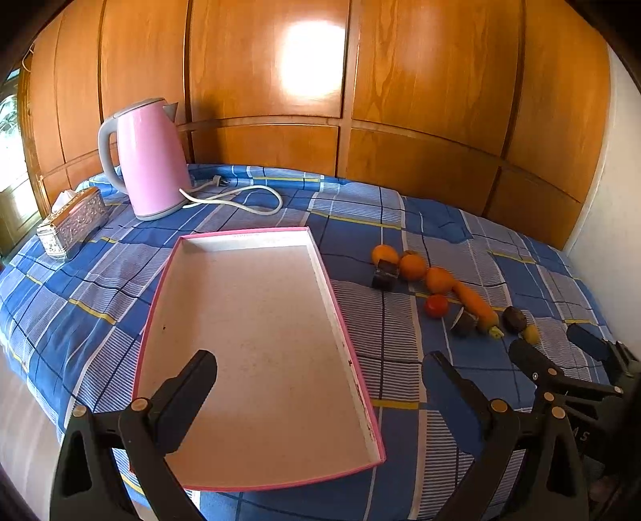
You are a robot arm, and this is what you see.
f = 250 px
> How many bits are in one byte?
Eight bits
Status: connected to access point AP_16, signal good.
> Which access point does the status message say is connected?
AP_16
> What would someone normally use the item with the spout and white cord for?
It is normally used for boiling water.
> How far back is the pink kettle at (150,160) relative to the surface at (385,380), as seen by the camera? I need it in mm.
132 mm
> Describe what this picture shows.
Black robot grippers reach over a table with a blue checked cloth, holding a big empty tray, a pink kettle, a tissue box and a group of small produce-like items, with wood panelling behind.
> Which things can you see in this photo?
There is a kettle, a tissue box, a shallow tray, some fruit and vegetable shaped items, a checked cloth and black robot grippers.
